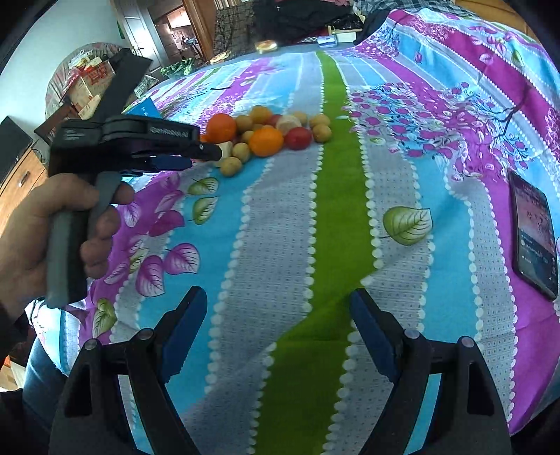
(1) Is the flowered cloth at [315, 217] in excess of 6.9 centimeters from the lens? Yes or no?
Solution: Yes
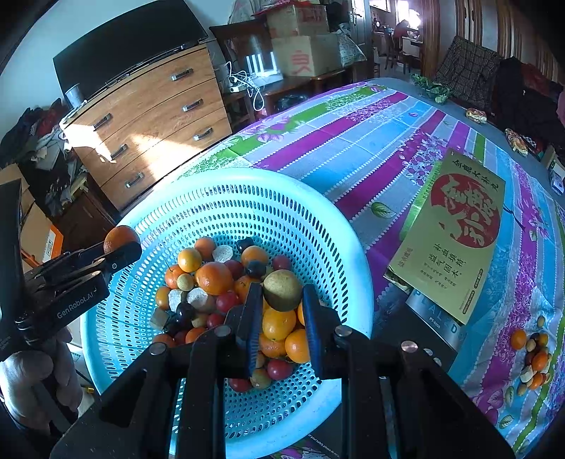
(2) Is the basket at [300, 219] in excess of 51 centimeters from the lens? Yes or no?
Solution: No
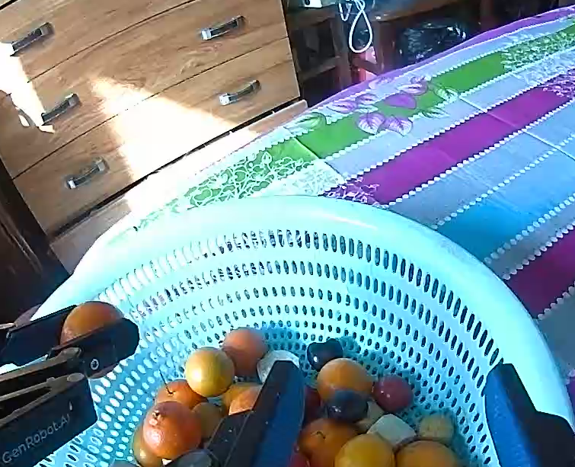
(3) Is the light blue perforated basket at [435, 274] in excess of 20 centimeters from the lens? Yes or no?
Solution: Yes
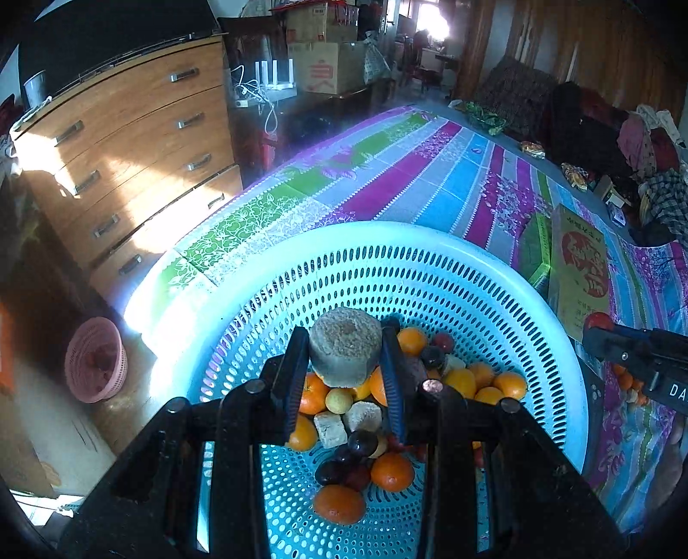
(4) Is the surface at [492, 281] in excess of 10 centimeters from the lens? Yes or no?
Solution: Yes
